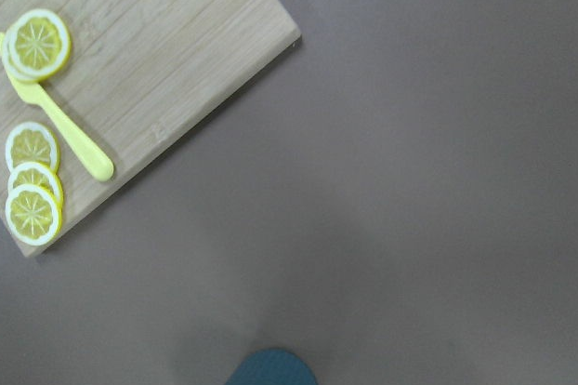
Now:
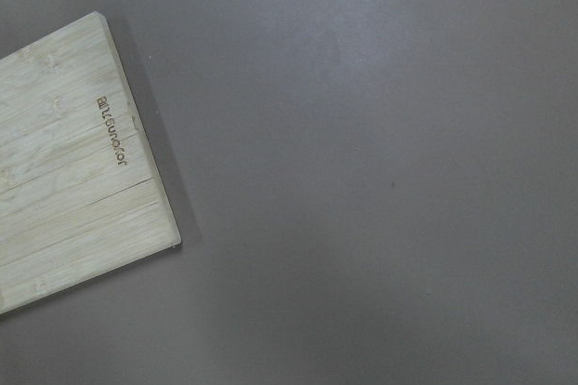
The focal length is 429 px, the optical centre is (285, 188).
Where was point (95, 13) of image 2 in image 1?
out of view
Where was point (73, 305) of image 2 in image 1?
[200, 148]
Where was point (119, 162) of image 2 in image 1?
out of view
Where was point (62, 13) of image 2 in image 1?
out of view
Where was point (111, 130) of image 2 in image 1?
out of view
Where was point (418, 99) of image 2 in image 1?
out of view
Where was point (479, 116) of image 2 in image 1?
out of view
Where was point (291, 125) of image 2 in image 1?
out of view
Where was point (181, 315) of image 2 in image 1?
[325, 116]
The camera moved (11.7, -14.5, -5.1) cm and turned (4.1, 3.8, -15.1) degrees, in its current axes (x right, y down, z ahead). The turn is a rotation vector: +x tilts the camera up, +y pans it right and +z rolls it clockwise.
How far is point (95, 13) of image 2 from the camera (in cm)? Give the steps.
Match in image 1: out of view, so can't triangulate
Depth ~ 41.8 cm
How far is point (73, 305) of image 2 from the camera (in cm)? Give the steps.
Match in image 1: (200, 148)
Lens distortion: small
Without the rotation = (200, 148) rotated by (-4.1, -3.8, 15.1) degrees = (180, 153)
Parallax in y = 153 - 305 = -152 px
Pixels from centre = 153 - 188 = -35 px
Depth = (focal length * move down - pixels from centre * move ahead) / parallax = (429 * (-14.5) - (-35) * (-5.1)) / (-152) = (-6220.5 - 178.5) / (-152) = -6399 / (-152) = 42.1 cm
